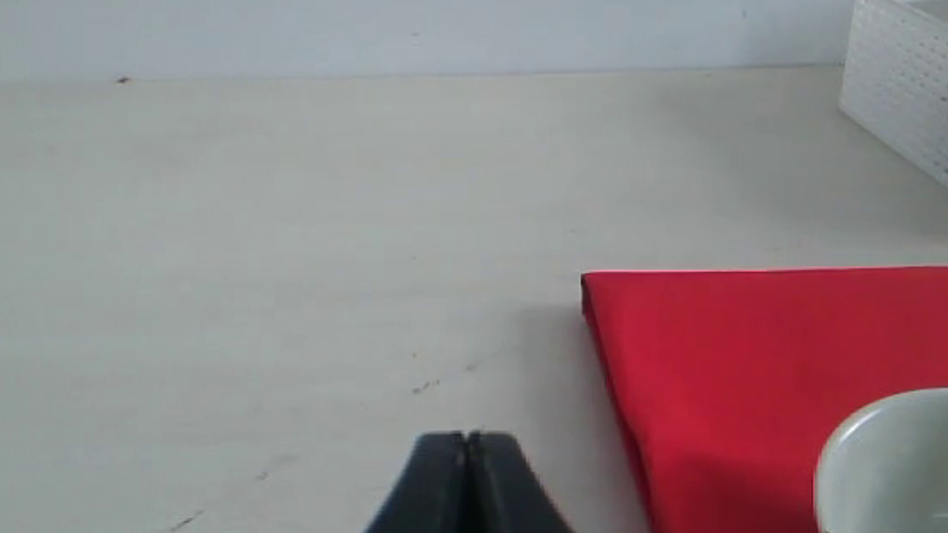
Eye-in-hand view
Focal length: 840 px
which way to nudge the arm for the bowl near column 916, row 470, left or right right
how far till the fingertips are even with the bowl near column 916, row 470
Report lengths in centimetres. roughly 14.1 cm
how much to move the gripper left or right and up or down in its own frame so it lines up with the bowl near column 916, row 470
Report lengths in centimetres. right 14.9 cm, down 9.0 cm
